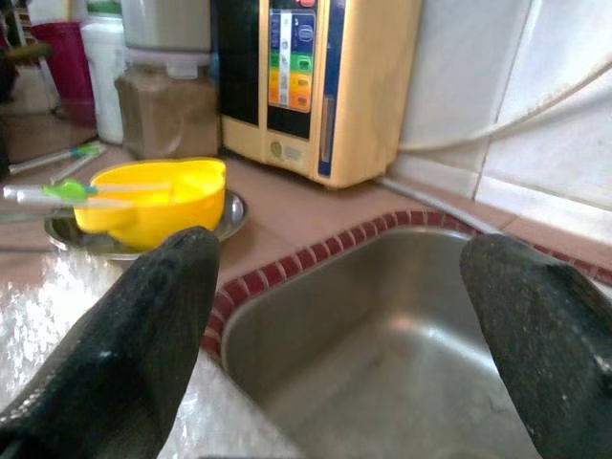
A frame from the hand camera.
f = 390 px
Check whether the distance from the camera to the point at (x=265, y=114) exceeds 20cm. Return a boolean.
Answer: True
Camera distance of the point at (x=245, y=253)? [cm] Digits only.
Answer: 34.1
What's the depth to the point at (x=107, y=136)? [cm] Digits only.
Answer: 59.8
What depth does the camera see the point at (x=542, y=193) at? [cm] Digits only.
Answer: 43.7
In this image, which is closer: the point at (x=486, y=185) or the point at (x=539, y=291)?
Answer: point at (x=539, y=291)
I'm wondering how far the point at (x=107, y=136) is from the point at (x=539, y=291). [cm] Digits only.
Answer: 65.2
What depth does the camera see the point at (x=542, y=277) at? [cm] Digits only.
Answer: 7.1
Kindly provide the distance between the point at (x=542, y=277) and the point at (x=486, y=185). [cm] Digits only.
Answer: 45.0
